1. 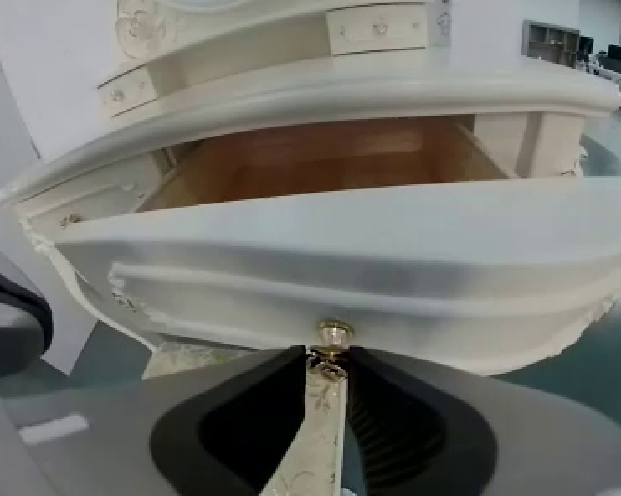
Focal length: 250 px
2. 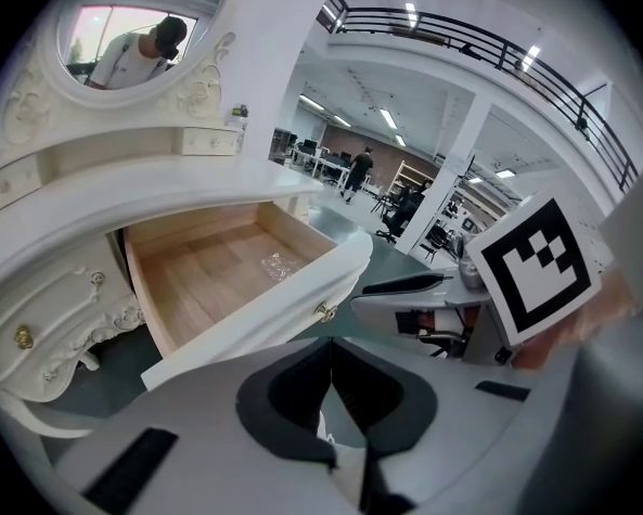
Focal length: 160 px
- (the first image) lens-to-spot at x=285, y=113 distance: 18 cm.
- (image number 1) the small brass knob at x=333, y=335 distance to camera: 13 cm.
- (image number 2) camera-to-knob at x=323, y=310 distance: 24 cm.
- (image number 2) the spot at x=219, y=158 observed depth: 39 cm.
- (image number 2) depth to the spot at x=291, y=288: 17 cm.
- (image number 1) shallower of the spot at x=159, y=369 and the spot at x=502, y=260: The spot at x=502, y=260.
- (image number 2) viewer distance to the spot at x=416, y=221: 205 cm.
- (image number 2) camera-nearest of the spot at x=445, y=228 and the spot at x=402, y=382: The spot at x=402, y=382.
